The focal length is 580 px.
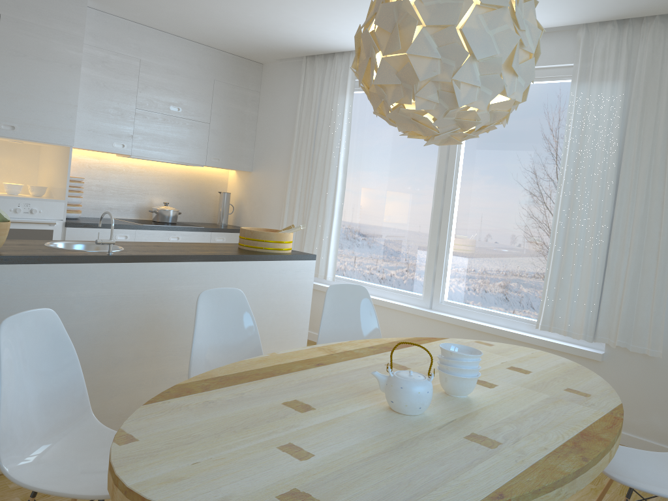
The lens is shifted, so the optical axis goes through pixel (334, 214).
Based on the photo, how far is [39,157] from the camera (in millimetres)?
4905

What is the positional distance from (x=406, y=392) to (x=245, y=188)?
4.71 metres

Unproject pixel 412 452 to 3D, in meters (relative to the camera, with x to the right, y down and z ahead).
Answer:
(0.20, 0.62, 1.49)

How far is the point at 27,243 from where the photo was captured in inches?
120

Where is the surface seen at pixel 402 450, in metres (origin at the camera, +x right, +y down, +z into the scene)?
(0.18, 0.61, 1.50)

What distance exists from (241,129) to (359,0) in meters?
2.47

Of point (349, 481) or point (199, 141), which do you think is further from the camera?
point (199, 141)

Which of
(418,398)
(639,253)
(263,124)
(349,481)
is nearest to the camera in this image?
(349,481)

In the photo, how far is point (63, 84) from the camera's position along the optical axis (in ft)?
14.5

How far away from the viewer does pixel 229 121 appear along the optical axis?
19.3 feet

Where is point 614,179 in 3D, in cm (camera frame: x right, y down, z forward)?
(180, -22, 370)

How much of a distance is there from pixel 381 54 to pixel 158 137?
152 inches

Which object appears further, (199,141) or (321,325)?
(199,141)

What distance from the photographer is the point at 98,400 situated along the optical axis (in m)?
2.97

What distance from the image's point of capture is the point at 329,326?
3073 mm

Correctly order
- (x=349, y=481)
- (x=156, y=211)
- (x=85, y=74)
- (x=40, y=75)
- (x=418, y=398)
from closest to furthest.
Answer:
1. (x=349, y=481)
2. (x=418, y=398)
3. (x=40, y=75)
4. (x=85, y=74)
5. (x=156, y=211)

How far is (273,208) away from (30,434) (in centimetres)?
423

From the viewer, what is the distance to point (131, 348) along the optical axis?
3.08 metres

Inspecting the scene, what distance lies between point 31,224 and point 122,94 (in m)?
1.36

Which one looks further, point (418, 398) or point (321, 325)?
point (321, 325)

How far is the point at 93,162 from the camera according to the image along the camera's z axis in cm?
527

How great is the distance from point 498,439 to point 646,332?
2396 millimetres

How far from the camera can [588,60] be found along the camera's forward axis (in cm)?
391
